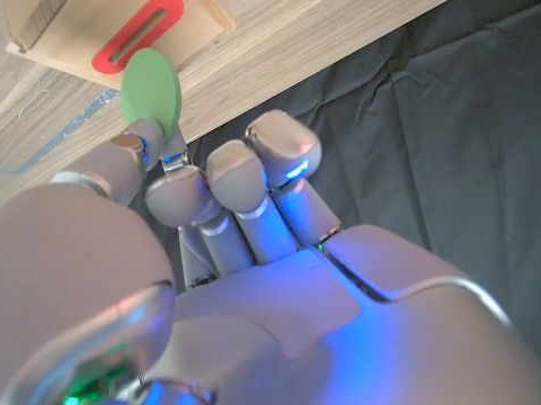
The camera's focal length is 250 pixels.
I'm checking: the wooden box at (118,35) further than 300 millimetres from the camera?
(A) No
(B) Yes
A
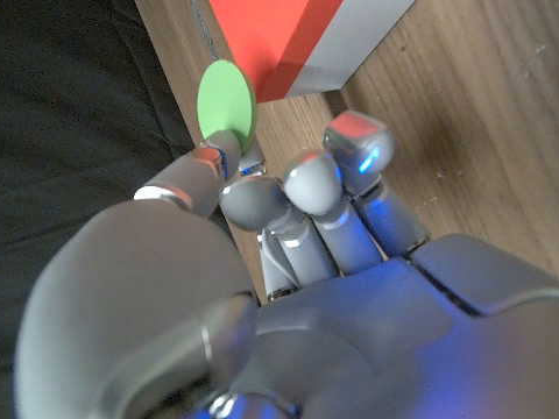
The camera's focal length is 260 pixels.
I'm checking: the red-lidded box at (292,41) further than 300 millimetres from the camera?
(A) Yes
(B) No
B
